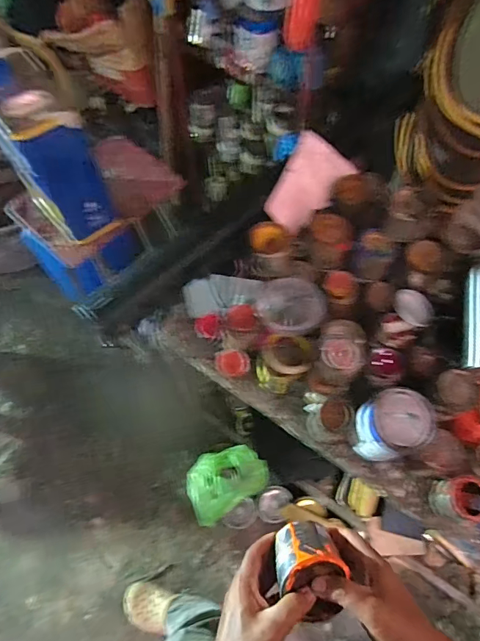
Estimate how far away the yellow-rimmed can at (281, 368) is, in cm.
76.3
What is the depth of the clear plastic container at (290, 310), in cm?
76.2
